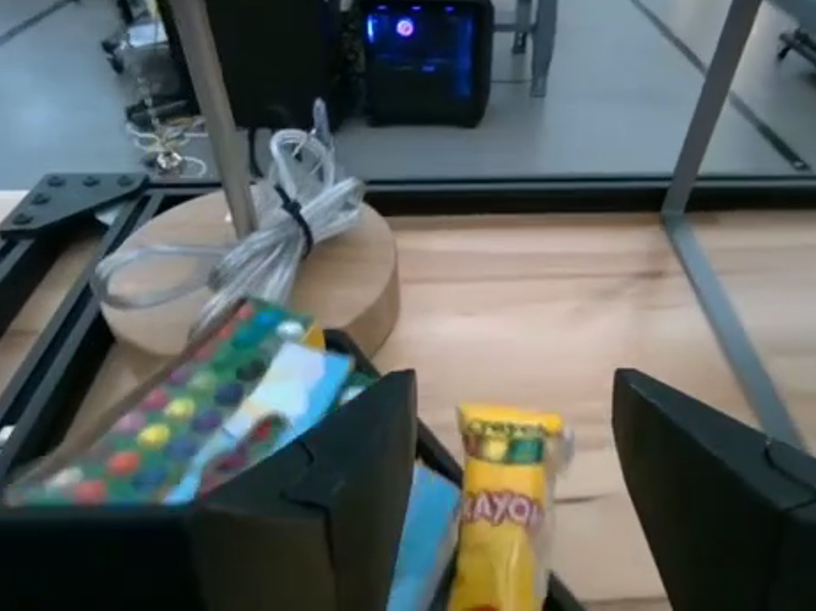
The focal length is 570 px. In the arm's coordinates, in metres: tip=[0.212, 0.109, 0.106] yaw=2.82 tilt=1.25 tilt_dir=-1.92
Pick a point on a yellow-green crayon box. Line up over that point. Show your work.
Yellow-green crayon box: pixel (503, 499)
Spot straight below the gripper: (497, 504)
Error right in the picture ≈ 0.002 m
Error up in the picture ≈ 0.002 m
Picture right, in the arm's axes = (cos(yaw), sin(yaw)) = (cos(2.82), sin(2.82)) = (-0.949, 0.316)
Picture up, in the arm's axes = (-sin(yaw), cos(yaw)) = (-0.316, -0.949)
Move = error right × picture right + error up × picture up = 0.002 × (-0.949, 0.316) + 0.002 × (-0.316, -0.949) = (-0.003, -0.001) m
Goal = tip + move = (0.212, 0.109) + (-0.003, -0.001) = (0.209, 0.108) m
Distance to move = √((-0.003)² + (-0.001)²) = 0.003 m
Lined up before the move (within 0.02 m)? 0.003 < 0.02, so yes
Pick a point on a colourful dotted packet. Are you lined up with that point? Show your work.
Colourful dotted packet: pixel (191, 405)
Spot straight below the gripper: (497, 504)
Error right in the picture ≈ -0.072 m
Error up in the picture ≈ 0.013 m
Picture right, in the arm's axes = (cos(yaw), sin(yaw)) = (cos(2.82), sin(2.82)) = (-0.949, 0.316)
Picture up, in the arm's axes = (-sin(yaw), cos(yaw)) = (-0.316, -0.949)
Move = error right × picture right + error up × picture up = -0.072 × (-0.949, 0.316) + 0.013 × (-0.316, -0.949) = (0.064, -0.035) m
Goal = tip + move = (0.212, 0.109) + (0.064, -0.035) = (0.276, 0.074) m
Distance to move = √(0.064² + (-0.035)²) = 0.073 m
Lined up (within 0.02 m)? 0.073 ≥ 0.02, so no
